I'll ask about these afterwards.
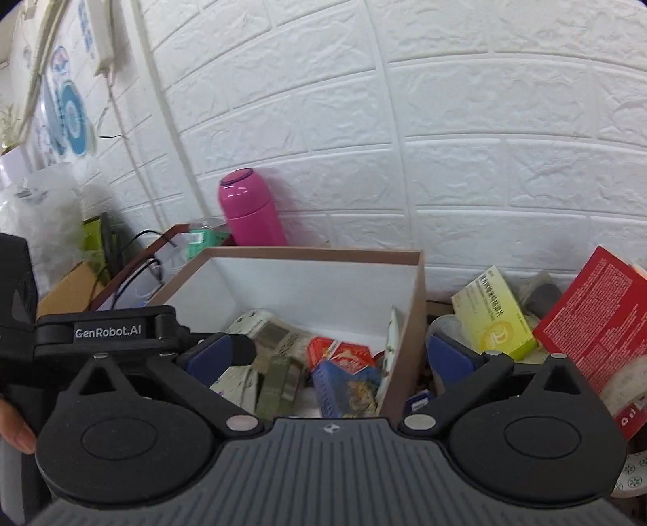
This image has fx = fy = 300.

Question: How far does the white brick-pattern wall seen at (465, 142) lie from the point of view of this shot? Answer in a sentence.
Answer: The estimated depth of the white brick-pattern wall seen at (465, 142) from the camera is 24.7 cm.

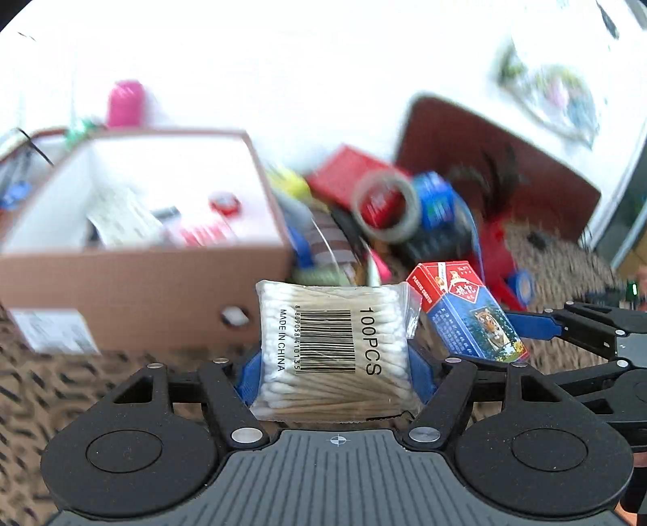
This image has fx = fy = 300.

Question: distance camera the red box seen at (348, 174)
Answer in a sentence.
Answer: Looking through the camera, the red box seen at (348, 174) is about 44.7 cm away.

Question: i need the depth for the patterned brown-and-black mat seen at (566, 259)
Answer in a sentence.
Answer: The depth of the patterned brown-and-black mat seen at (566, 259) is 68.4 cm.

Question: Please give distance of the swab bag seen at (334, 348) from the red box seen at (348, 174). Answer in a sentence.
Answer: The Euclidean distance from the swab bag seen at (334, 348) to the red box seen at (348, 174) measures 36.7 cm.

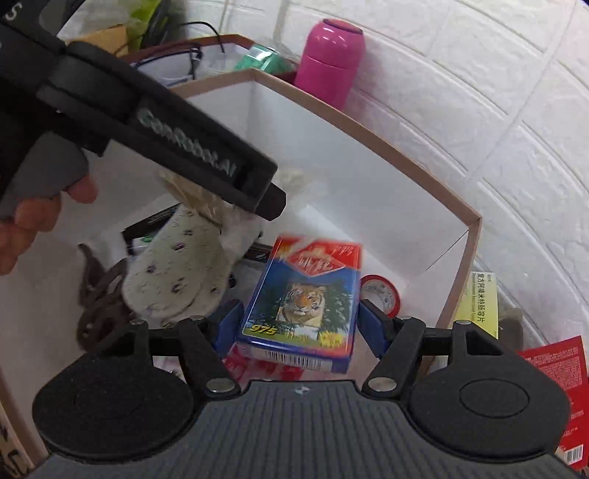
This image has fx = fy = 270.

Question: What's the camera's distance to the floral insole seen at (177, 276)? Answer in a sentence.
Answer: The floral insole seen at (177, 276) appears at a camera distance of 17.0 cm.

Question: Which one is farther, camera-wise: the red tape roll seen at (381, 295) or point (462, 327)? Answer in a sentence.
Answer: Checking the red tape roll seen at (381, 295) against point (462, 327), the farther from the camera turns out to be the red tape roll seen at (381, 295).

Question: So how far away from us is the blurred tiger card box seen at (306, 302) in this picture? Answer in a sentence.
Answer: As far as I can tell, the blurred tiger card box seen at (306, 302) is 12.6 cm from the camera.

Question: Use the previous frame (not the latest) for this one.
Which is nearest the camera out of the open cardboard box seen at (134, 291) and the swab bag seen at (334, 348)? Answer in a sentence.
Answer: Looking at the open cardboard box seen at (134, 291) and the swab bag seen at (334, 348), the camera sits closer to the swab bag.

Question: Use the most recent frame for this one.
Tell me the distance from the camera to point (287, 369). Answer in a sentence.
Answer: The distance from the camera to point (287, 369) is 16.5 cm.

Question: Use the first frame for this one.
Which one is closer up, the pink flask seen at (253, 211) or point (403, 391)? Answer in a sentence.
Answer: In the depth comparison of the pink flask seen at (253, 211) and point (403, 391), the closer one is point (403, 391).

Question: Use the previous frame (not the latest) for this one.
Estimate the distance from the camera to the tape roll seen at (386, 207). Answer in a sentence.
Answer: The range from the camera to the tape roll seen at (386, 207) is 41.5 cm.

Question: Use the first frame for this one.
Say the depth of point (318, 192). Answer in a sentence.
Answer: The scene depth at point (318, 192) is 35.4 cm.

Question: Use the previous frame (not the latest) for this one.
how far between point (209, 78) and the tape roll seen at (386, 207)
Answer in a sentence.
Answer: Between point (209, 78) and the tape roll seen at (386, 207), the distance is 36.1 cm.

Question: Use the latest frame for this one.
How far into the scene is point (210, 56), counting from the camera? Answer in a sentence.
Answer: Point (210, 56) is at a depth of 35.4 cm.

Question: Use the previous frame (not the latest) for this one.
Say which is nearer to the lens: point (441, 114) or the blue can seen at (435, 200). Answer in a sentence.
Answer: Looking at point (441, 114) and the blue can seen at (435, 200), what sits nearer the lens is the blue can seen at (435, 200).

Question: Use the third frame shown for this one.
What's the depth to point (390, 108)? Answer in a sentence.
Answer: Seen from the camera, point (390, 108) lies at a depth of 27.3 cm.

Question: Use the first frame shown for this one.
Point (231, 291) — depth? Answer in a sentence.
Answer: Relative to the camera, point (231, 291) sits at a depth of 37.7 cm.

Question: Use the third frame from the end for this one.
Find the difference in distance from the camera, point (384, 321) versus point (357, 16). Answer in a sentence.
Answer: The distance from the camera to point (384, 321) minus the distance to point (357, 16) comes out to 9.1 cm.

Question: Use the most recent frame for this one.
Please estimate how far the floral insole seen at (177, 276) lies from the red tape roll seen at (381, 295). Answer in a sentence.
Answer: The vector from the floral insole seen at (177, 276) to the red tape roll seen at (381, 295) has a length of 17.1 cm.

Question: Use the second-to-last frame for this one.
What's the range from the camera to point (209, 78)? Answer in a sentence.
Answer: Point (209, 78) is at a depth of 38.8 cm.

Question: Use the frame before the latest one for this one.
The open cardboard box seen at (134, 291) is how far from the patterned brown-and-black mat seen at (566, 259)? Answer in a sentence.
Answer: Taking depth into account, the patterned brown-and-black mat seen at (566, 259) and the open cardboard box seen at (134, 291) are 95.7 cm apart.

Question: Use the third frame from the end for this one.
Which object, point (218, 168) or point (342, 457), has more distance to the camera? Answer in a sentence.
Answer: Of point (218, 168) and point (342, 457), the more distant from the viewpoint is point (218, 168).

